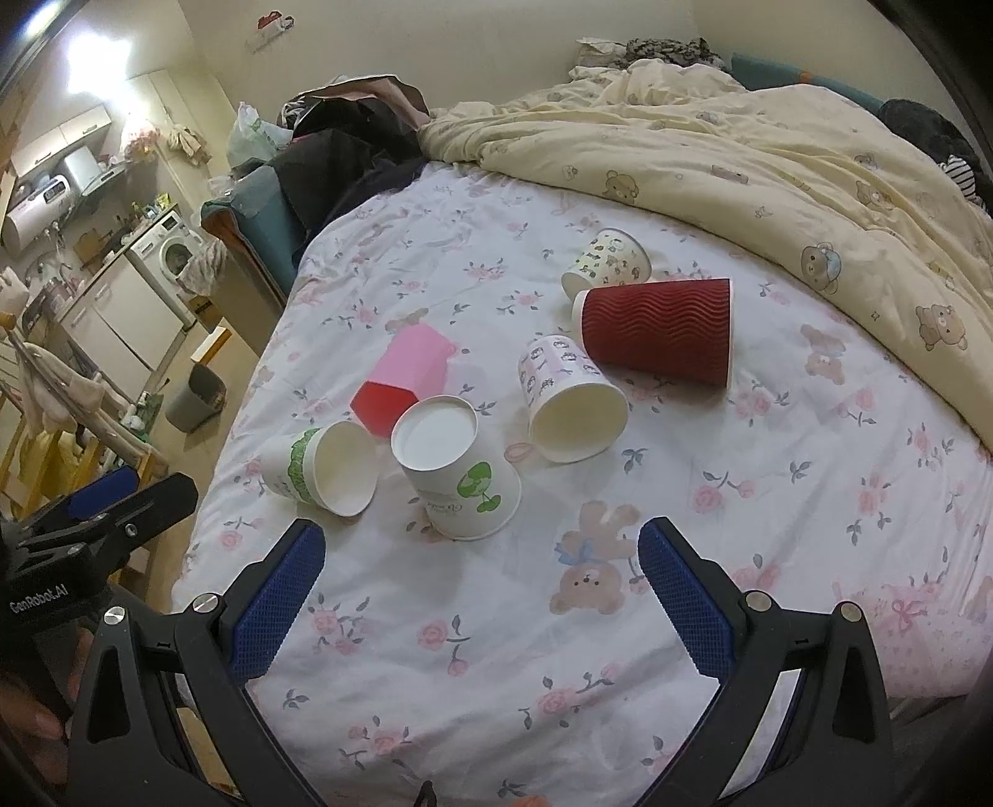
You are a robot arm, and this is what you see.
Quick check: width of the flower-print cup located at column 463, row 480? Give it in mm.
Answer: 53 millimetres
i need the depth for the flower-print cup located at column 463, row 480
Give it in mm.
Answer: 210 millimetres
What's the as-the-crow-flies distance from the white cup located at column 326, row 466 to the flower-print cup located at column 463, row 480? Give it in mm.
Answer: 118 millimetres
How long is the flower-print cup located at column 463, row 480 from one end to the other? Give it in mm.
Answer: 99 millimetres
